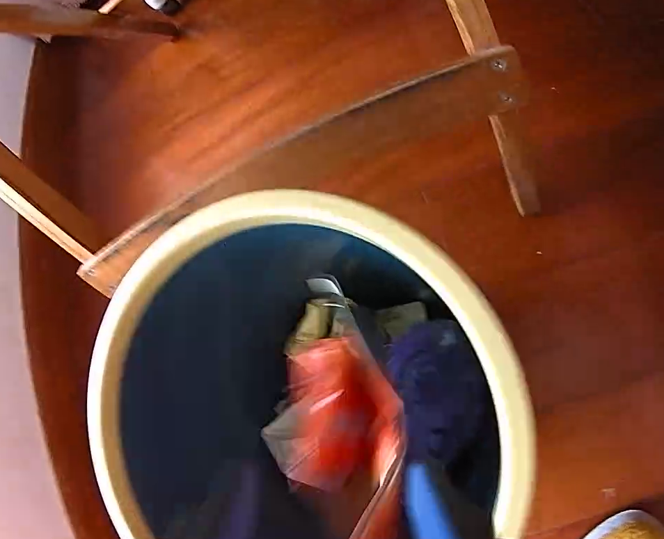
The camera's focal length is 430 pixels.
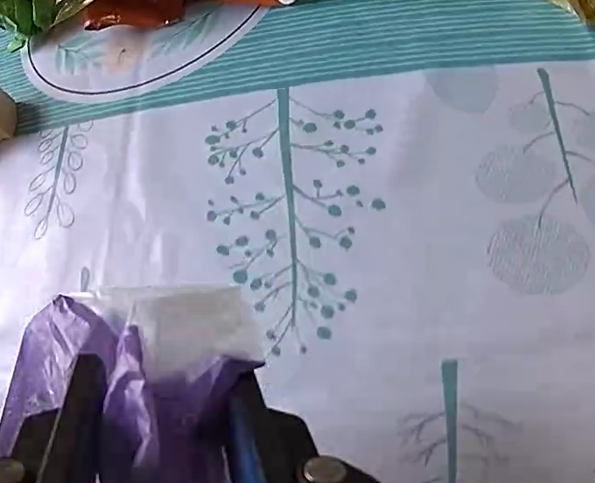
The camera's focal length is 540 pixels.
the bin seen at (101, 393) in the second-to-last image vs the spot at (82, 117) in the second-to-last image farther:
The spot at (82, 117) in the second-to-last image
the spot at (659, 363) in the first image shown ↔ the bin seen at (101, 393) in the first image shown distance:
0.46 m
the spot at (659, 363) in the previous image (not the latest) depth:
0.31 m
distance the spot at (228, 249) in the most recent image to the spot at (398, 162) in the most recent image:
0.09 m
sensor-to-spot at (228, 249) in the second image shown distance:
0.24 m
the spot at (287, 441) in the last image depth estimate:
0.09 m
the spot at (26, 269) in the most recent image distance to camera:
0.27 m
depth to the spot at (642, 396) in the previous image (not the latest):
0.31 m
